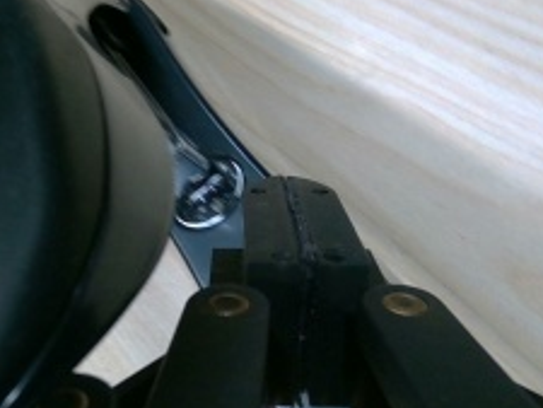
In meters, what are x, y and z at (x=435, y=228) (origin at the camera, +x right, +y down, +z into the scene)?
(0.050, 0.007, 0.165)

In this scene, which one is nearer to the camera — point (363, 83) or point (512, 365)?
point (512, 365)

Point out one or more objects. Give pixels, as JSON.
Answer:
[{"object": "thin metal base plate", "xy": [213, 237]}]

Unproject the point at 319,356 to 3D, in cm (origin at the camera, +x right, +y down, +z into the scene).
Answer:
(0.7, 2.3, 8.2)

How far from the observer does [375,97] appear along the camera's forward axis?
0.606 ft

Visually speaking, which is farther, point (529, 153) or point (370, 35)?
point (370, 35)

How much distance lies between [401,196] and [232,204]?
0.182ft

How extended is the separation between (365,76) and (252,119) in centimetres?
4.5

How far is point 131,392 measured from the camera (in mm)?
63

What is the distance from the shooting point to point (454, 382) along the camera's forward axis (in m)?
0.059

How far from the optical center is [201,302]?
0.073 metres

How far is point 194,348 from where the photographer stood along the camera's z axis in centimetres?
6.4

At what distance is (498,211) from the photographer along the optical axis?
0.526 feet

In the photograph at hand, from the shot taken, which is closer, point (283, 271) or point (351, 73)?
point (283, 271)

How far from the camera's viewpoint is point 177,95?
0.211 m

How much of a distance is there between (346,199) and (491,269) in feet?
0.159

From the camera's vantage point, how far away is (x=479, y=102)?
172 mm

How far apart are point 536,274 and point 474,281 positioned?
1.6cm
